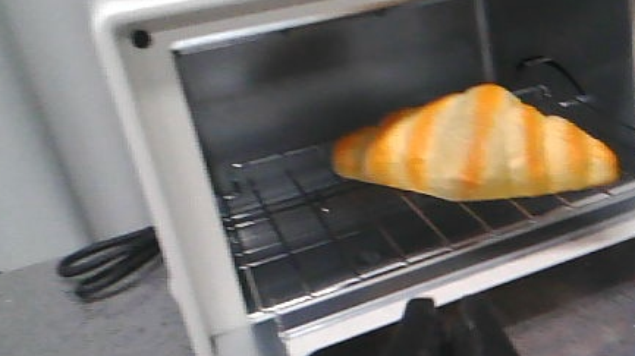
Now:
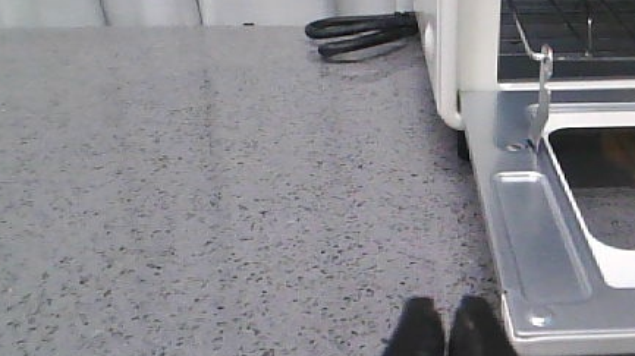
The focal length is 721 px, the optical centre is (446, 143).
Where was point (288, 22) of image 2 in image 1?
[38, 259]
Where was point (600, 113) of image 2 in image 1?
[343, 321]
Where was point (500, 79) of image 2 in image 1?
[249, 312]
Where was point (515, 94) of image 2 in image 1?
[266, 324]
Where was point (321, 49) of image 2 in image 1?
[78, 290]
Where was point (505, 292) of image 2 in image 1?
out of view
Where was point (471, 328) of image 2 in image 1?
on the gripper
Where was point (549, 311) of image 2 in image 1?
out of view
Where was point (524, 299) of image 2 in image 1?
out of view
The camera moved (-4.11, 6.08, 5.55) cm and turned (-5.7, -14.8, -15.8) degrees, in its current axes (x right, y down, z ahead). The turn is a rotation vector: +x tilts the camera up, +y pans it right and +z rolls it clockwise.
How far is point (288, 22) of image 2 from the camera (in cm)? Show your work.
In image 1: (38, 259)
Lens distortion: small
With the camera's turn undone = (38, 259) rotated by (5.7, 14.8, 15.8) degrees = (251, 100)
Disparity in y = 100 - 22 = 78 px
Pixels from centre = 100 - 143 = -43 px
Depth = (focal length × move down - pixels from centre × move ahead) / disparity = (721 × 6.08 - (-43) × 5.55) / 78 = (4383.68 - (-238.65)) / 78 = 4622.33 / 78 = 59.3 cm
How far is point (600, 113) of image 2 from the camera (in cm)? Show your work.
In image 1: (343, 321)
Lens distortion: small
With the camera's turn undone = (343, 321) rotated by (5.7, 14.8, 15.8) degrees = (495, 237)
Disparity in y = 237 - 113 = 124 px
Pixels from centre = 237 - 143 = 94 px
Depth = (focal length × move down - pixels from centre × move ahead) / disparity = (721 × 6.08 - 94 × 5.55) / 124 = (4383.68 - 521.7) / 124 = 3861.98 / 124 = 31.1 cm
